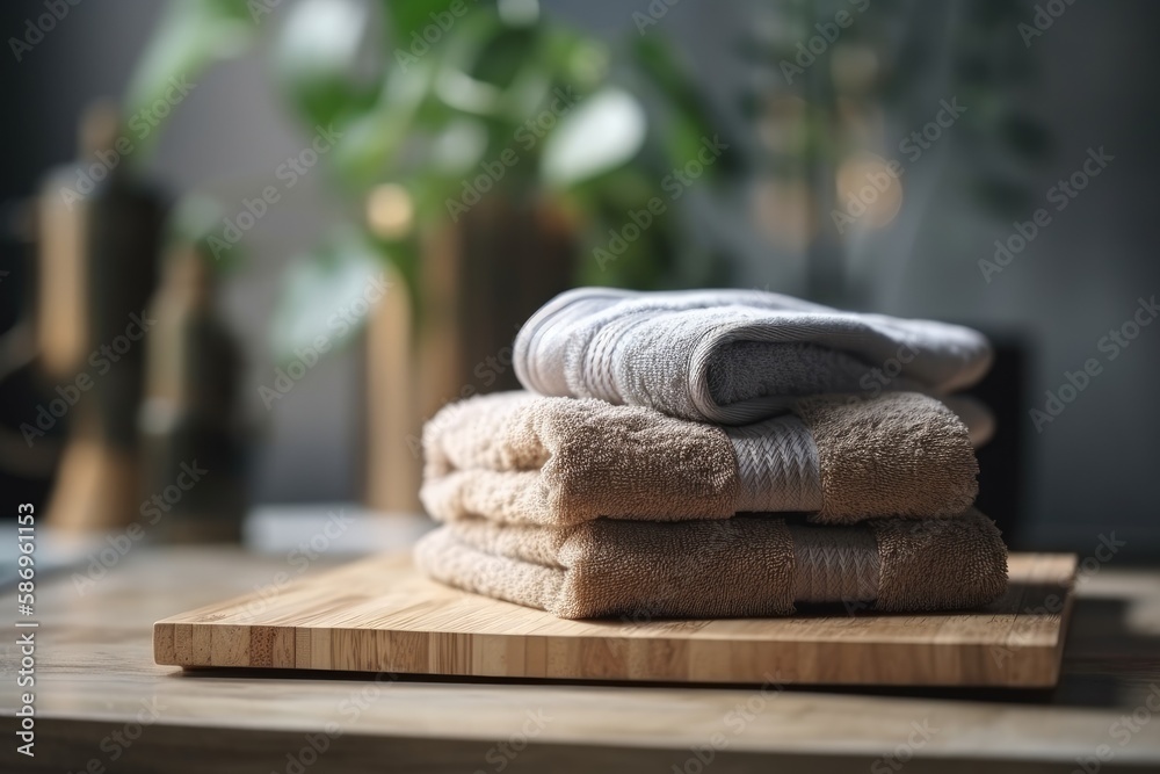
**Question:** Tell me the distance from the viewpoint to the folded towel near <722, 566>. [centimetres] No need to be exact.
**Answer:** 80 centimetres

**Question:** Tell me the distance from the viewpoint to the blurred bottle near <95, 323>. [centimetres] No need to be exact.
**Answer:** 140 centimetres

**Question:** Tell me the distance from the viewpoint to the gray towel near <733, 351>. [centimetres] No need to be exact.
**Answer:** 82 centimetres

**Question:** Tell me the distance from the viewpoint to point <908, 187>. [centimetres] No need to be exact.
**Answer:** 141 centimetres

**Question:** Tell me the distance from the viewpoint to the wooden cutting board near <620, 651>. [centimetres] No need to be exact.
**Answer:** 76 centimetres

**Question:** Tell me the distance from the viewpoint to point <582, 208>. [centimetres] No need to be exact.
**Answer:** 131 centimetres

